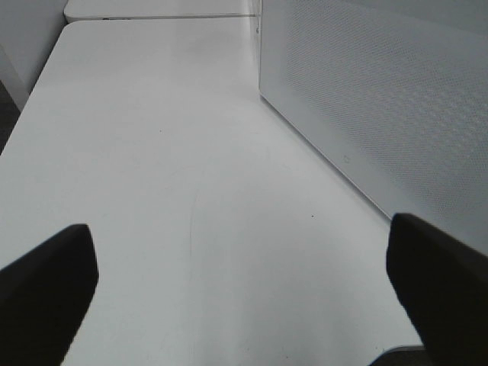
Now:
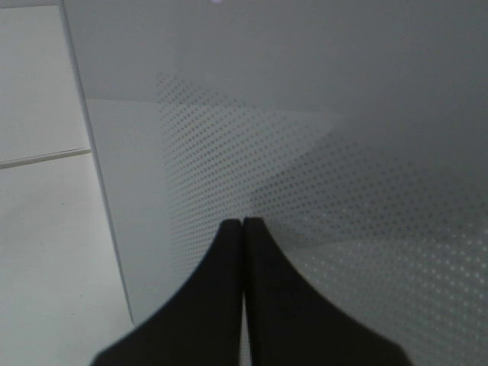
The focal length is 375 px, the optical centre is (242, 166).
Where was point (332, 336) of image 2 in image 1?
on the gripper
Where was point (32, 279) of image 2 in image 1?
[217, 67]
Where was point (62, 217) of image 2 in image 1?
[232, 44]
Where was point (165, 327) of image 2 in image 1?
on the gripper
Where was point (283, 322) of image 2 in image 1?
on the gripper
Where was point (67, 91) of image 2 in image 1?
out of view
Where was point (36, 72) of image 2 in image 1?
out of view
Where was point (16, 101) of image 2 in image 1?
out of view
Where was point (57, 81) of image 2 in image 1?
out of view
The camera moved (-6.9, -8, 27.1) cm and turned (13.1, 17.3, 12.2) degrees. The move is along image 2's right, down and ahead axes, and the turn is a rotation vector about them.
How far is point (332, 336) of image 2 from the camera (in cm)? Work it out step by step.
In image 1: it moves with the camera, so can't triangulate
Estimated depth ≈ 6.0 cm
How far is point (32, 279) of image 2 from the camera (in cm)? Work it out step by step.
In image 1: (217, 67)
Lens distortion: small
Without the rotation = (217, 67) rotated by (-13.1, -17.3, -12.2) degrees = (88, 171)
Disparity in y = 171 - 279 = -108 px
Pixels from centre = 171 - 166 = 5 px
Depth = (focal length × move down - pixels from centre × move ahead) / disparity = (375 × (-8) - 5 × 27.1) / (-108) = (-3000 - 135.5) / (-108) = -3135.5 / (-108) = 29.0 cm
